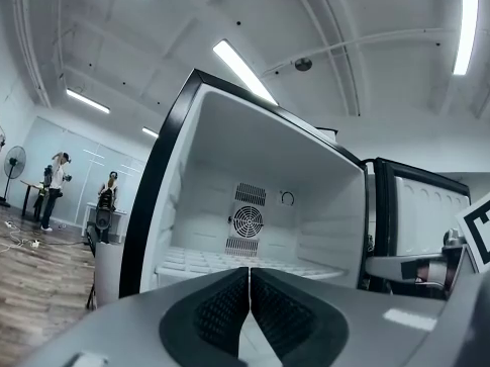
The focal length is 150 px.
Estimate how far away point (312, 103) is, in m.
2.424
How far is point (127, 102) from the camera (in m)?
2.787
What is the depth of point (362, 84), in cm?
173.3
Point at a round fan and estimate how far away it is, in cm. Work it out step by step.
Location: (248, 219)
Edge pixels: (248, 206), (248, 238)
Apparent size = 238 - 206 = 32 px
Actual size ~ 8.3 cm
Distance = focal length * actual size / apparent size = 150 * 8.3 / 32 = 38.9 cm
